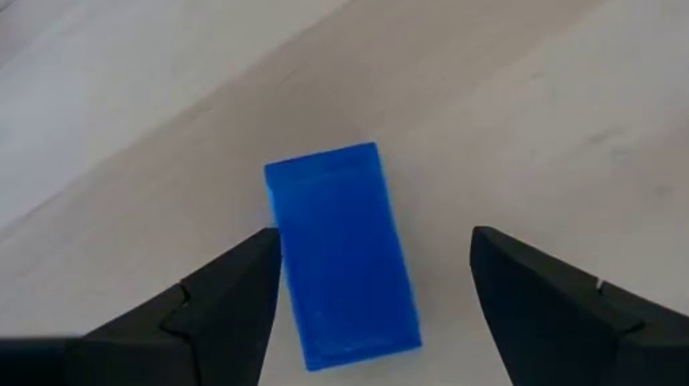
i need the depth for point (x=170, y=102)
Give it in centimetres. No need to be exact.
approximately 15 cm
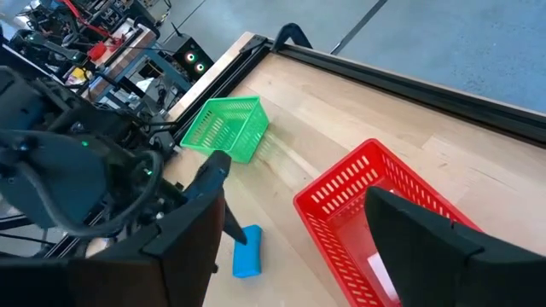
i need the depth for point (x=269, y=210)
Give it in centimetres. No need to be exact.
approximately 40 cm
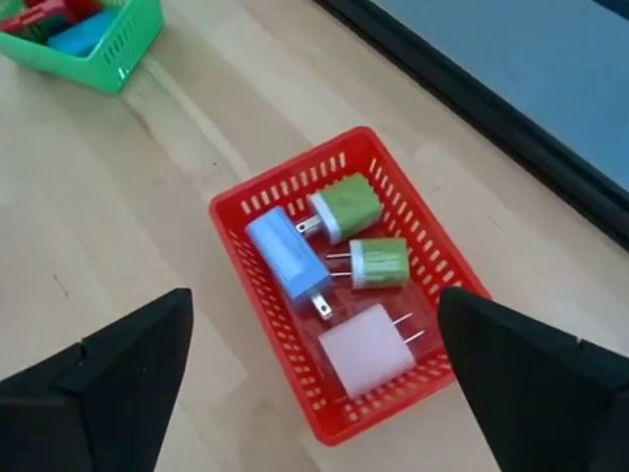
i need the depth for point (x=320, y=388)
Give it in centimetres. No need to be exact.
approximately 25 cm
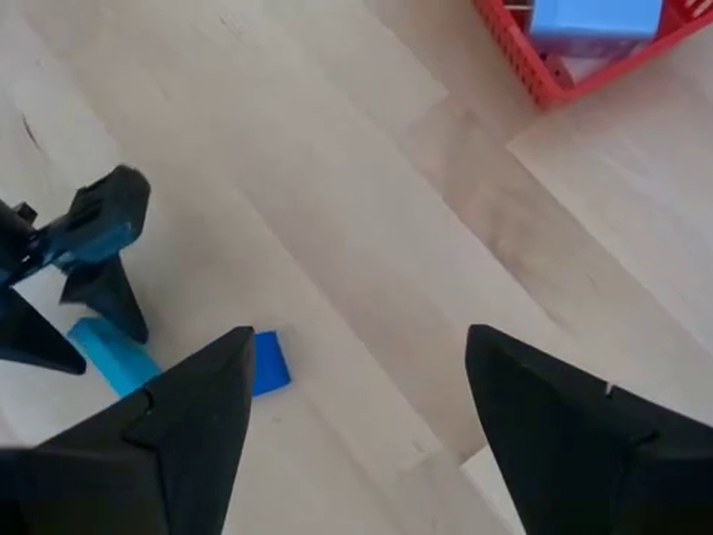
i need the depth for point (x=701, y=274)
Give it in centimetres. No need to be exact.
approximately 27 cm
